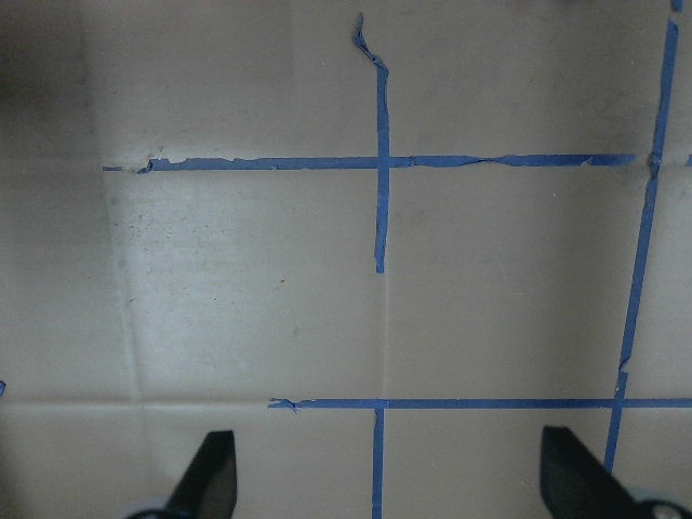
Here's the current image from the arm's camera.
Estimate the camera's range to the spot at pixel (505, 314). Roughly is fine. 482 millimetres
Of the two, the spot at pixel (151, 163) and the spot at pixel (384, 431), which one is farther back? the spot at pixel (384, 431)
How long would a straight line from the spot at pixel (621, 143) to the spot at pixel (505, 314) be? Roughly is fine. 182 millimetres
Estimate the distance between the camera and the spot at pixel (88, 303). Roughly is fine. 487 millimetres
